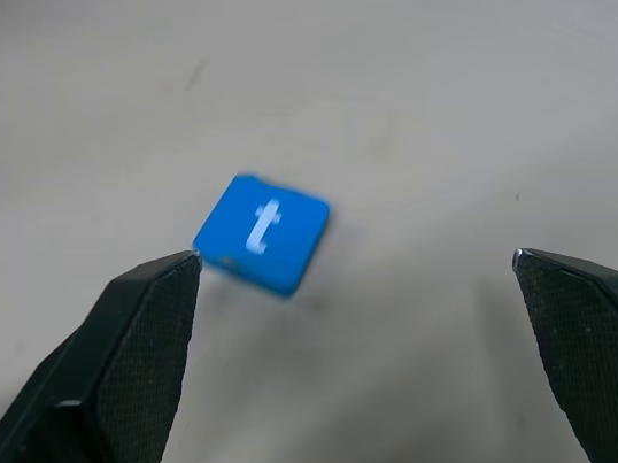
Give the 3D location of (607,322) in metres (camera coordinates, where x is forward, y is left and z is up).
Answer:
(0.070, -0.046, -0.014)

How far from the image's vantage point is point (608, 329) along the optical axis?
0.228 ft

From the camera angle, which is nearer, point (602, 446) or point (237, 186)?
point (602, 446)

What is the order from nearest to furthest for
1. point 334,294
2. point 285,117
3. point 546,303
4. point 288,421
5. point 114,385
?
point 114,385
point 546,303
point 288,421
point 334,294
point 285,117

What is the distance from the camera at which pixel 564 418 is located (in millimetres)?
100

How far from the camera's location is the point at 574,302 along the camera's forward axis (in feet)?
0.26

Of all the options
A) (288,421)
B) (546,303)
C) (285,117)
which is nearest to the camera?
(546,303)

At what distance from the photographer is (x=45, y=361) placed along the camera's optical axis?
0.203 ft

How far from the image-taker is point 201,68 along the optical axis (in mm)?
180

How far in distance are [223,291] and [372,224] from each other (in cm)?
5.0

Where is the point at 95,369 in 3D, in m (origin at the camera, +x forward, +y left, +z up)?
(0.060, 0.028, -0.018)

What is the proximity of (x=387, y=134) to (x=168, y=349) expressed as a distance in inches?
4.43

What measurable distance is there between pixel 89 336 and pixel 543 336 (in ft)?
0.27

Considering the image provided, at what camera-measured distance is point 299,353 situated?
0.401ft

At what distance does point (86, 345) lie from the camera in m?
0.06

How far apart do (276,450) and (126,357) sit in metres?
0.06

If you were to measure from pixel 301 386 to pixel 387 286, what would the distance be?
0.04 meters

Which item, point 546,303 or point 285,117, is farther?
point 285,117

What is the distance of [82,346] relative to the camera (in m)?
0.06

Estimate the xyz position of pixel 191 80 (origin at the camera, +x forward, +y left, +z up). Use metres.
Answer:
(0.177, 0.046, 0.059)

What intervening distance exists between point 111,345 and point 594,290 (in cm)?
7.5

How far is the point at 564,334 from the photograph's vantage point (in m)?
0.08

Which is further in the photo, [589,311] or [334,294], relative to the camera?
[334,294]
